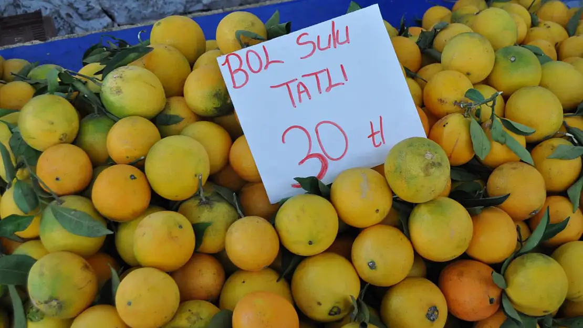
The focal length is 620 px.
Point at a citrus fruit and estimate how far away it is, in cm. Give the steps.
Position in the image: (62, 285)
Opposite edges: (28, 281), (96, 288)
Size in the image = √((96 − 28)² + (288 − 281)²) = 68 px
True size ≈ 7.4 cm
Distance = focal length × true size ÷ size in the image = 620 × 7.4 ÷ 68 = 67.5 cm
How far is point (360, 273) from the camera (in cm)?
72.0
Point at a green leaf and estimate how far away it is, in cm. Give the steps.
Position in the image: (78, 222)
Opposite edges: (47, 208), (110, 234)
Size in the image = √((110 − 47)² + (234 − 208)²) = 68 px
True size ≈ 7.7 cm
Distance = focal length × true size ÷ size in the image = 620 × 7.7 ÷ 68 = 70.2 cm
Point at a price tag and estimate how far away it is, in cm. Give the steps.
Position in the image: (320, 101)
Opposite edges: (243, 130), (401, 69)
Size in the image = √((401 − 243)² + (130 − 69)²) = 169 px
True size ≈ 22.3 cm
Distance = focal length × true size ÷ size in the image = 620 × 22.3 ÷ 169 = 81.8 cm
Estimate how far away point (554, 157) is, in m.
0.806
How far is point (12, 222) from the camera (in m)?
0.711
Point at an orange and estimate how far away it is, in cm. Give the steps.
Position in the image: (252, 285)
Opposite edges: (220, 292), (287, 281)
Size in the image = √((287 − 220)² + (292 − 281)²) = 68 px
True size ≈ 7.8 cm
Distance = focal length × true size ÷ size in the image = 620 × 7.8 ÷ 68 = 71.1 cm
